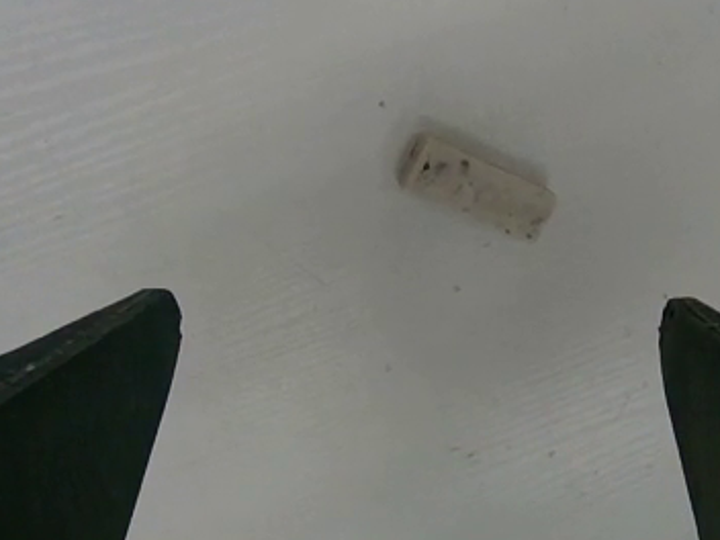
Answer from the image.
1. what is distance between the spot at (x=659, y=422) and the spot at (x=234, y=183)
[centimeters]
Just about 20.4 cm.
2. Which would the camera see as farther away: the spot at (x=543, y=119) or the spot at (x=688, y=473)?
The spot at (x=543, y=119) is deeper.
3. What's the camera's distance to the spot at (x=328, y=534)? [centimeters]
Estimated at 32.5 cm.
